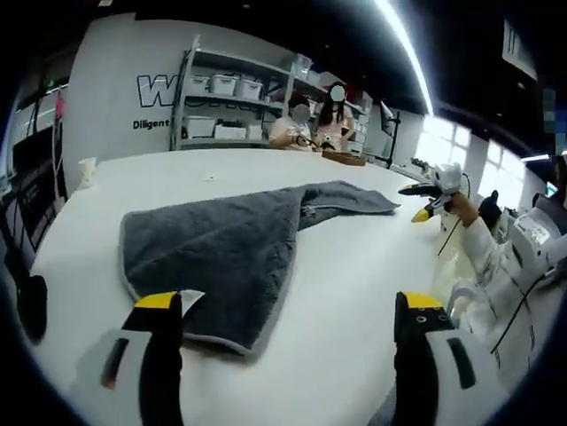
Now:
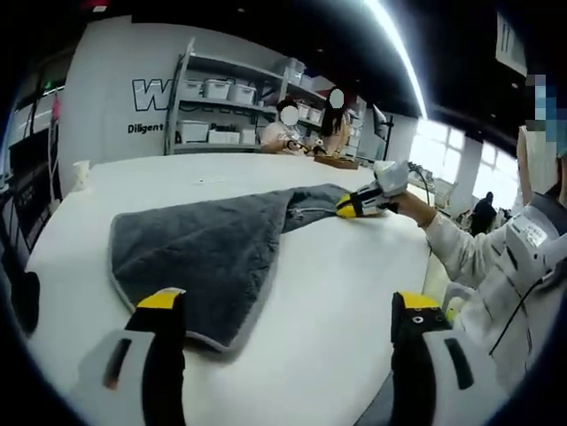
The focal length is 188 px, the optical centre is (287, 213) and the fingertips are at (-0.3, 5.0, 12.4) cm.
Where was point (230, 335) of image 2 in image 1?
[252, 338]
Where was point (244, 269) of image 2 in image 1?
[263, 270]
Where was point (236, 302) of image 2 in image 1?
[257, 303]
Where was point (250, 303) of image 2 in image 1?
[270, 305]
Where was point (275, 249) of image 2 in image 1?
[292, 248]
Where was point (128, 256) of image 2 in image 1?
[141, 257]
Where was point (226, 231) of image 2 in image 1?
[242, 230]
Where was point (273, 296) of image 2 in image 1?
[291, 297]
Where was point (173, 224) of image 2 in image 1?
[186, 222]
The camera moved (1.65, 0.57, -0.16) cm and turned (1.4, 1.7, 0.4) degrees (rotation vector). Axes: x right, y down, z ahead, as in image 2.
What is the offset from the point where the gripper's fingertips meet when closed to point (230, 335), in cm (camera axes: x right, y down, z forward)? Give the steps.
Match in image 1: (252, 338)
Lens distortion: too large to triangulate
Depth by eye ≈ 13.3 cm
Right of the camera ≈ -5.0 cm
Down from the camera ≈ 10.7 cm
From the fingertips = (right, down, depth) − fingertips = (-5.0, 10.7, 13.3) − (-0.3, 5.0, 12.4) = (-4.7, 5.7, 0.9) cm
Would the fingertips close on that exact spot? no
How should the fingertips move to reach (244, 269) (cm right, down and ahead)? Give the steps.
Match in image 1: (263, 270)
Lens distortion: too large to triangulate
Depth by eye ≈ 22.0 cm
Right of the camera ≈ -5.3 cm
Down from the camera ≈ 6.9 cm
From the fingertips = (right, down, depth) − fingertips = (-5.3, 6.9, 22.0) − (-0.3, 5.0, 12.4) = (-5.0, 1.9, 9.6) cm
Would the fingertips close on that exact spot? no
